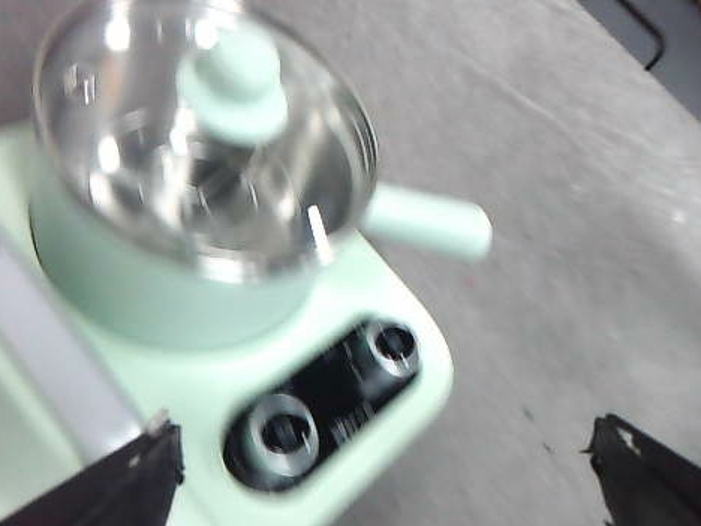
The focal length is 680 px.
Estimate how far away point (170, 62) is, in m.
0.322
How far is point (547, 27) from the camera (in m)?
0.784
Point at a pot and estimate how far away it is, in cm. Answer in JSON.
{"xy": [213, 126], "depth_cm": 29.1}
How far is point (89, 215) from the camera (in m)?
0.269
